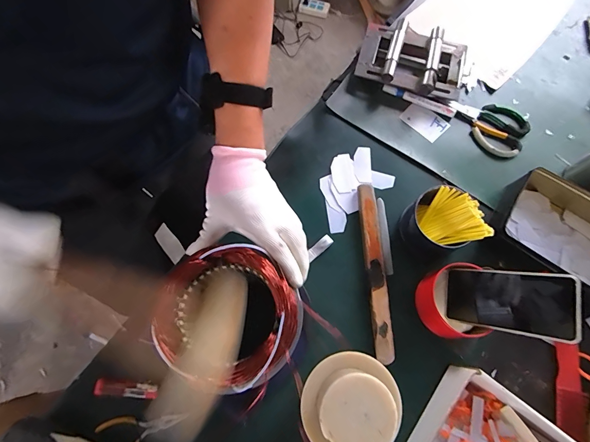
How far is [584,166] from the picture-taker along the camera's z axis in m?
0.55

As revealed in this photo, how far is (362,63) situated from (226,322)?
55.0 cm

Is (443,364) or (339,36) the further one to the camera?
(339,36)

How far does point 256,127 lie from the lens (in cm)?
38.2

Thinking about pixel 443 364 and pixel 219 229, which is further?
pixel 443 364

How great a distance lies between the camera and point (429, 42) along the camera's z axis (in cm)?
62.0

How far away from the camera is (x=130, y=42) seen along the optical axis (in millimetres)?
268

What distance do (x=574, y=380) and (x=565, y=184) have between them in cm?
30.2

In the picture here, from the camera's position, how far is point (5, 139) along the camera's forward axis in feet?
0.85

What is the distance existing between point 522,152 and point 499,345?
362mm

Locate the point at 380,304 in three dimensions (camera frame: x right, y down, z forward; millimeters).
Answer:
(130, 126, 486)

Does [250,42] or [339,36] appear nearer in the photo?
[250,42]

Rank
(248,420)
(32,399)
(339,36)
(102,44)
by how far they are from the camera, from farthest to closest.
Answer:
(339,36)
(32,399)
(248,420)
(102,44)

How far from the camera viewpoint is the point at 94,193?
0.42m

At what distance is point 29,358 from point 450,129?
5.028ft

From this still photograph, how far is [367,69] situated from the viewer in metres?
0.62

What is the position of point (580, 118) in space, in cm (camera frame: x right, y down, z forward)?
(57.1, -20.4, 62.3)

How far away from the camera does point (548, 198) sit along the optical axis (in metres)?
0.55

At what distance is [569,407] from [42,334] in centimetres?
152.7

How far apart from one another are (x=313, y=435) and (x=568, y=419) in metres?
0.39

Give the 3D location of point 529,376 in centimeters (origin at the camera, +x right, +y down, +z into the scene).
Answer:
(35.8, 23.7, 47.5)

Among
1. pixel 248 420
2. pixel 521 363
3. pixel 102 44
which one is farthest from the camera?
pixel 521 363

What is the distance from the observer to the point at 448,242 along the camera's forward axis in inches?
19.21
